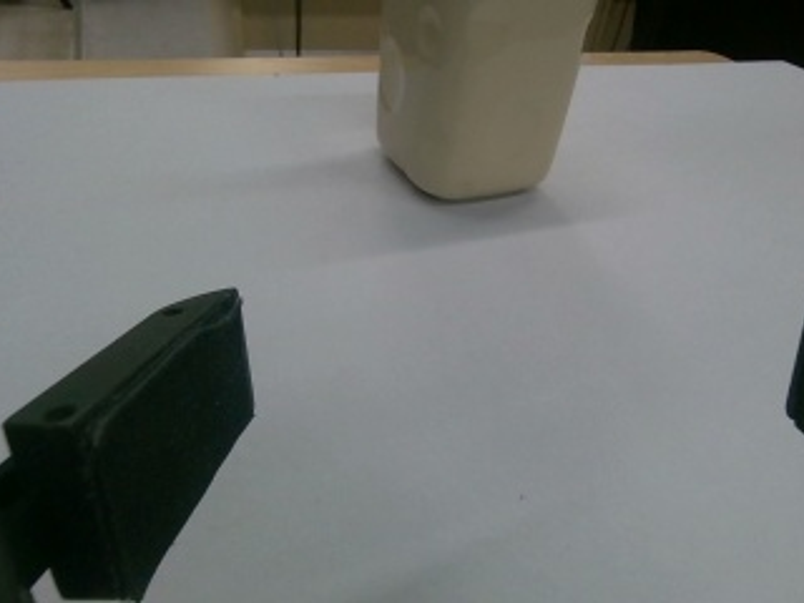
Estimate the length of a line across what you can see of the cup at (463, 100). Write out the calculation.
True span ≈ 9.7 cm
Opposite edges: (378, 100), (569, 100)
Apparent span = 569 - 378 = 191 px
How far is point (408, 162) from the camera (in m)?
0.27
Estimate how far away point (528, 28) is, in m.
0.23
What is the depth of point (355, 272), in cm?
22.7
